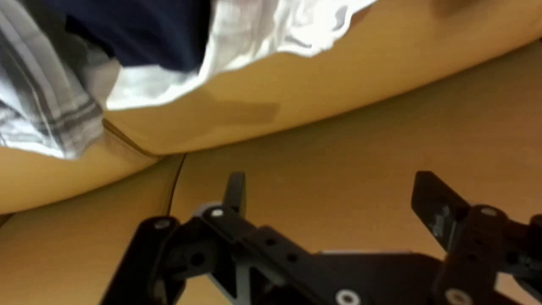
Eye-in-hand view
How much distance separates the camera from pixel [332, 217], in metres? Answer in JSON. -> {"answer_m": 0.382}
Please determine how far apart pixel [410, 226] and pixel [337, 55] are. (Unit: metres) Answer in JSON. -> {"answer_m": 0.210}
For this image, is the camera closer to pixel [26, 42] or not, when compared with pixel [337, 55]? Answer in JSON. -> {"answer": true}
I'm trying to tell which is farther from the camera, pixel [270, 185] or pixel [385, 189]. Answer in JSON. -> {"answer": "pixel [270, 185]"}
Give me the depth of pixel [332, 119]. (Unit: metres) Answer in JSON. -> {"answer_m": 0.454}
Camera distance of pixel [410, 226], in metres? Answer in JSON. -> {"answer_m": 0.339}
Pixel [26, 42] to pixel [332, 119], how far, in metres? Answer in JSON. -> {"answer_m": 0.354}
